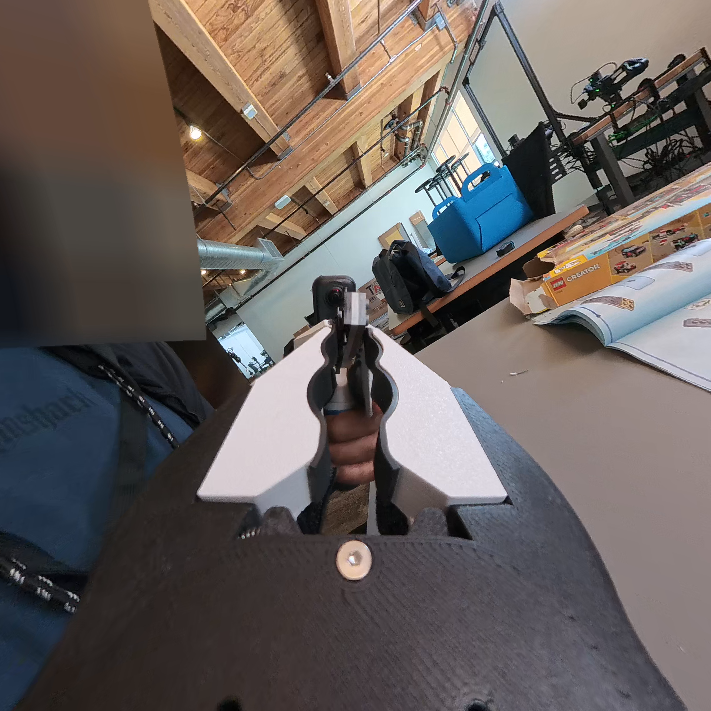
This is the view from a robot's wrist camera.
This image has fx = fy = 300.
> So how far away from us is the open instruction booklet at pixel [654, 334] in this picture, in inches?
10.6 in
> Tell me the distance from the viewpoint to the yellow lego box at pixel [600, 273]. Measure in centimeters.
40.1 cm
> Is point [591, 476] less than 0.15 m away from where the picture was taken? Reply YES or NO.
NO
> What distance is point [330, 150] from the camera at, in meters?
4.405 m
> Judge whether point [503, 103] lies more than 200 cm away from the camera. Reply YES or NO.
YES
